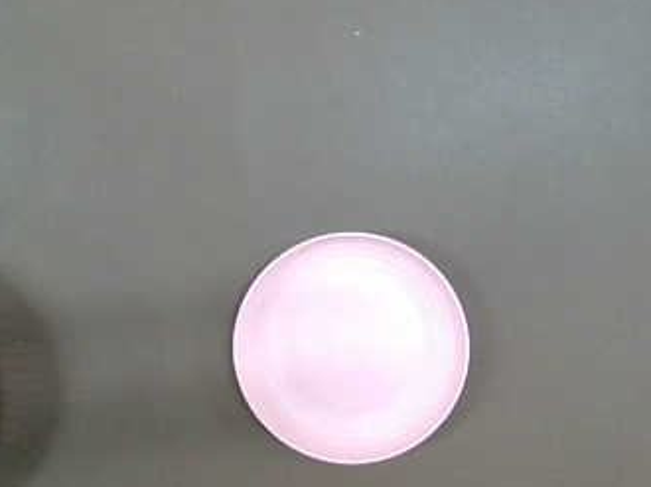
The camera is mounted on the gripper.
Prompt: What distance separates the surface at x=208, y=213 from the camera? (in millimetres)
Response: 667mm

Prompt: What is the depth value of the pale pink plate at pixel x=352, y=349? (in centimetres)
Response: 65.7cm

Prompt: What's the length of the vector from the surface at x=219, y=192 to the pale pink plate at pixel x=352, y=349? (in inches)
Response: 7.0in

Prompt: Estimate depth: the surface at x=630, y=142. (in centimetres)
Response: 63.3cm

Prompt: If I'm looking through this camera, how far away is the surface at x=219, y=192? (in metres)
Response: 0.664m

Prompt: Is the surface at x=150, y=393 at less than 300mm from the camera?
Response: no

